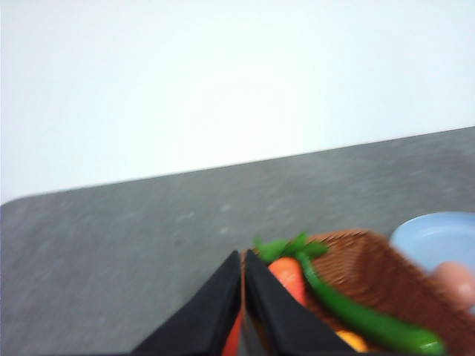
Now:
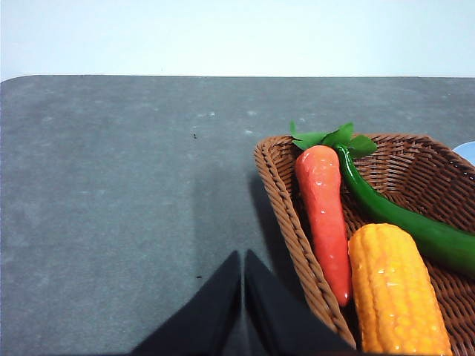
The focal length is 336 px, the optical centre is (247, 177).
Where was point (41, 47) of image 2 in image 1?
[29, 172]
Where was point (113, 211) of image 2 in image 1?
[114, 340]
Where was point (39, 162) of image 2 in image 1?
[42, 297]
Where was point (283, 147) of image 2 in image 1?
hidden
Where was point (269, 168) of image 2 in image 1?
hidden
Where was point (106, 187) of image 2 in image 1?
[105, 315]
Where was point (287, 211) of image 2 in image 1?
hidden
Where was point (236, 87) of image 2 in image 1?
[209, 180]
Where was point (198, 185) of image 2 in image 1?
[186, 298]
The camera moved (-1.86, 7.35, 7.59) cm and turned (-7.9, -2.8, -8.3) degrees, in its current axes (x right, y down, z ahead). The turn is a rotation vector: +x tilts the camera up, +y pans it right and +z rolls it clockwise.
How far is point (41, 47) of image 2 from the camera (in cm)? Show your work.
Match in image 1: (29, 172)
Lens distortion: small
Without the rotation = (29, 172) rotated by (7.9, 2.8, 8.3) degrees = (54, 96)
Parallax in y = 96 - 47 = 49 px
Pixels from centre = 96 - 177 = -81 px
Depth = (focal length * move down - pixels from centre * move ahead) / parallax = (336 * 7.35 - (-81) * 7.59) / 49 = (2469.6 - (-614.79)) / 49 = 3084.39 / 49 = 62.9 cm
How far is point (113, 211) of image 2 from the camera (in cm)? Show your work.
Match in image 1: (114, 340)
Lens distortion: small
Without the rotation = (114, 340) rotated by (7.9, 2.8, 8.3) degrees = (121, 266)
Parallax in y = 266 - 211 = 55 px
Pixels from centre = 266 - 177 = 89 px
Depth = (focal length * move down - pixels from centre * move ahead) / parallax = (336 * 7.35 - 89 * 7.59) / 55 = (2469.6 - 675.51) / 55 = 1794.09 / 55 = 32.6 cm
